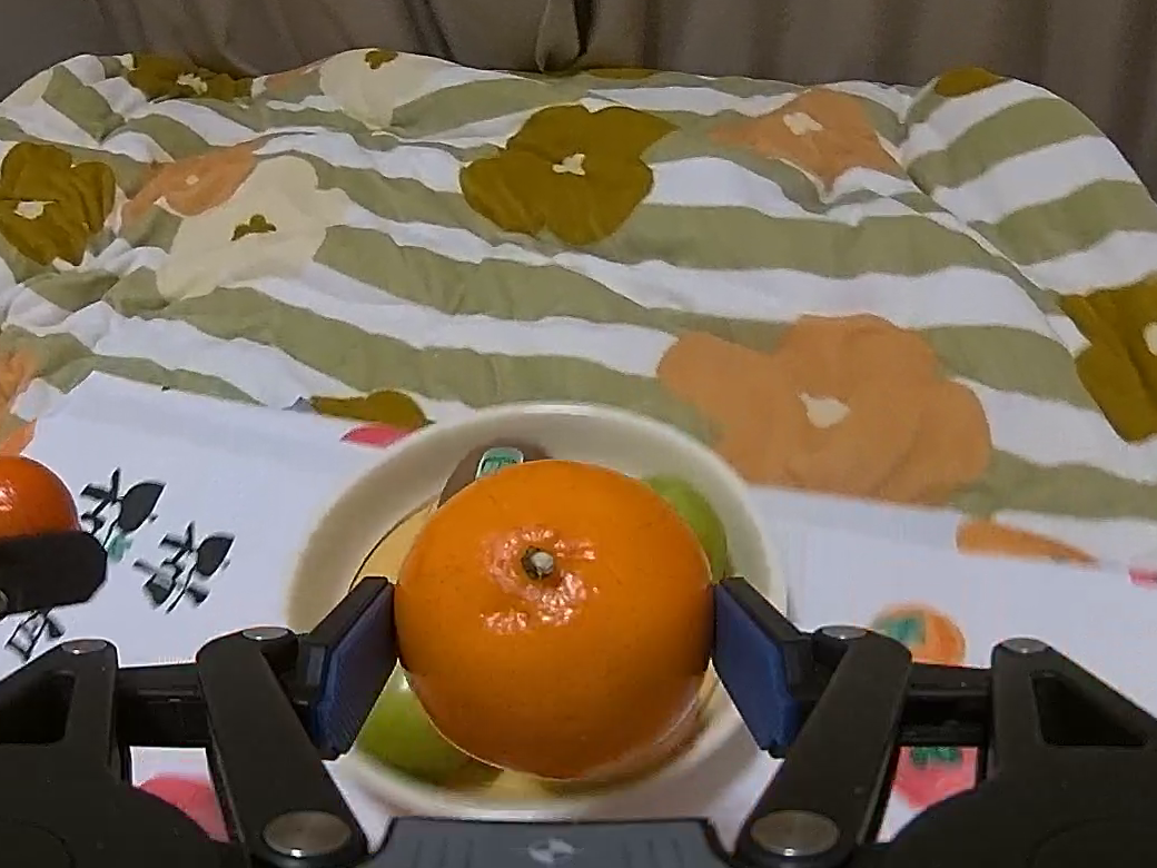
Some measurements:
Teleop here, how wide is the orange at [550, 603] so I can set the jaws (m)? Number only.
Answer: 0.051
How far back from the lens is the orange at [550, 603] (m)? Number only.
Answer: 0.119
